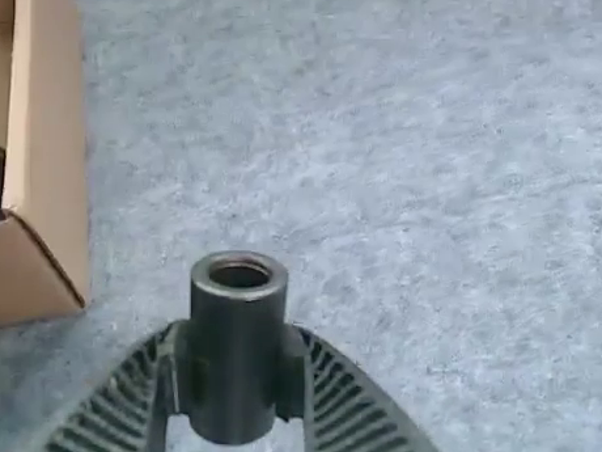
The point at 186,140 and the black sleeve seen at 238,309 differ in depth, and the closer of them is the black sleeve seen at 238,309.
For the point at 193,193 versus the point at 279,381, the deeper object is the point at 193,193.
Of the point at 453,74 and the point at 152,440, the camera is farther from the point at 453,74.
